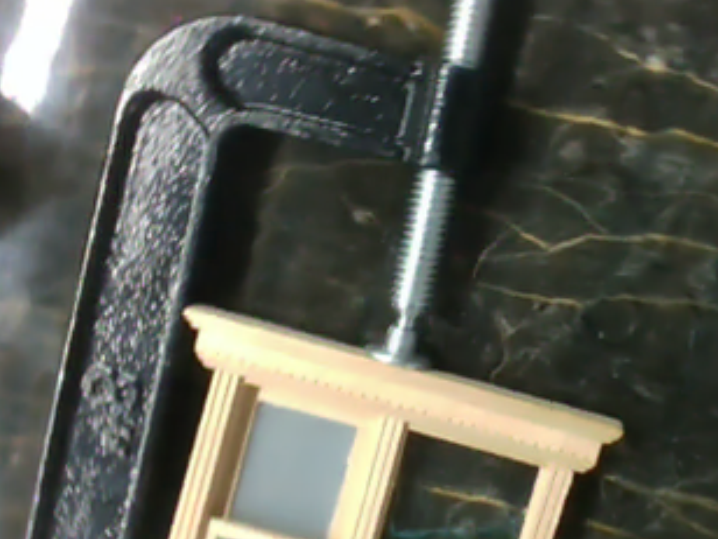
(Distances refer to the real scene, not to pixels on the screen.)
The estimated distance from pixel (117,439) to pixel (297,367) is 0.076 meters.
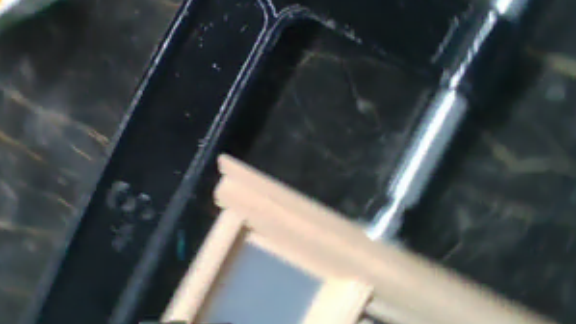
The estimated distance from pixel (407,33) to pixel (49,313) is 0.197 meters.
